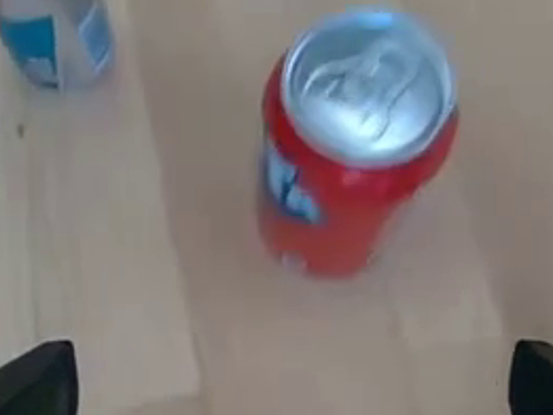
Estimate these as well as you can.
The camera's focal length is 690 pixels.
I need the depth offset of point [458, 20] relative to point [43, 409], please. Report lengths in m. A rough figure will do. Reply in plain English.
0.29 m, approximately.
Estimate the true distance between point [26, 327] and point [350, 96]. Report lengths in m. A rough figure will do. Reply in plain English.
Straight line: 0.19 m.
Compute the norm of the vector from point [43, 409] to point [484, 386]. Report lengths in m. A rough figure will do. Reply in plain English.
That's roughly 0.26 m.
For this image, determine the depth of point [350, 96]. Report lengths in m. A rough figure will do. Reply in plain English.
0.21 m.
Quick one: depth of point [159, 361]? Report lengths in m. A rough figure will do. Reply in plain English.
The depth is 0.31 m.
Along the viewing direction, how far away is point [484, 386]? Report lengths in m. A rough figure will do. Reply in plain English.
Point [484, 386] sits about 0.31 m away.
For the log: distance between point [458, 20] and point [217, 178]? Report lengths in m. A rough figure will do. Reply in plain English.
About 0.16 m apart.
